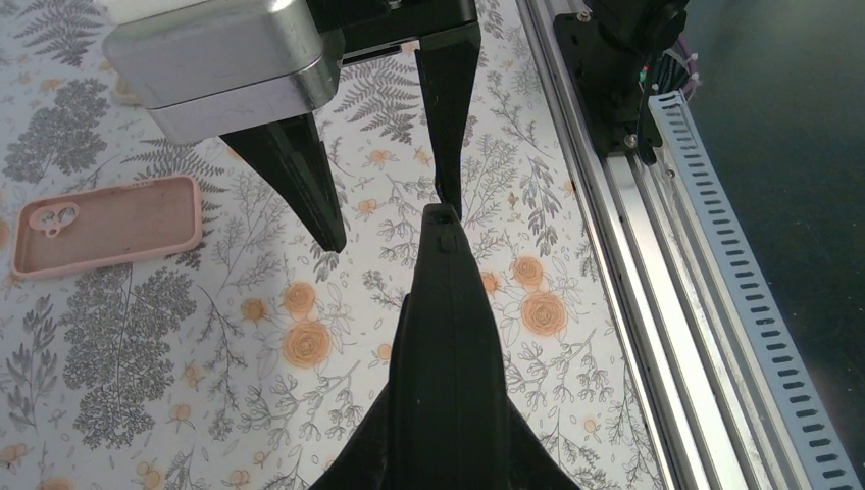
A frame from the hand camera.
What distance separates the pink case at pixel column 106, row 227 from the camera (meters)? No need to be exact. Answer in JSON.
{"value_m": 0.39}

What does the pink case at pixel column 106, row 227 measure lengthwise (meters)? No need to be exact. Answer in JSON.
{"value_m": 0.16}

